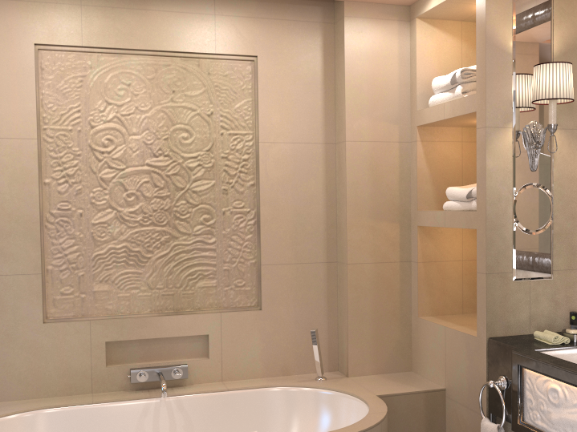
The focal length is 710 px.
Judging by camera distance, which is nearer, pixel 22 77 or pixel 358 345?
pixel 22 77

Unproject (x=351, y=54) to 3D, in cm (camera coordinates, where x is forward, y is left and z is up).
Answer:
(370, -33, 83)

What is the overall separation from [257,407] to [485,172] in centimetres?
161

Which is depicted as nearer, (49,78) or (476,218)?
(476,218)

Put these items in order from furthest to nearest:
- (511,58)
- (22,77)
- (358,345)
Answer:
1. (358,345)
2. (22,77)
3. (511,58)

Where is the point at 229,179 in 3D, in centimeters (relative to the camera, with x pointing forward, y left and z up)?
(371, 31, 19)

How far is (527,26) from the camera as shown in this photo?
3.10 metres

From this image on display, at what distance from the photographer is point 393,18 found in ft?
12.3

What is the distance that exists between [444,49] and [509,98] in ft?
2.54

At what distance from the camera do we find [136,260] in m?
3.59

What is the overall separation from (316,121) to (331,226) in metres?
0.57

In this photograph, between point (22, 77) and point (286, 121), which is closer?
point (22, 77)

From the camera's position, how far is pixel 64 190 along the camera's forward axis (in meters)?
3.50

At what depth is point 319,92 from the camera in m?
3.81

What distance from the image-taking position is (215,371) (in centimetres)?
368

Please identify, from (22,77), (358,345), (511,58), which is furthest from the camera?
(358,345)

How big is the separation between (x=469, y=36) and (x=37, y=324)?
2.64m

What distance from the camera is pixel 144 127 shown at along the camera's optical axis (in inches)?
142

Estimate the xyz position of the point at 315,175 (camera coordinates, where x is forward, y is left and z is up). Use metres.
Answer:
(3.81, -0.15, 0.21)

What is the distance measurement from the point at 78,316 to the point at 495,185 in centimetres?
208

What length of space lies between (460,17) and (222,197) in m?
1.55

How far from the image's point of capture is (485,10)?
305cm

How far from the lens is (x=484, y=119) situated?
121 inches
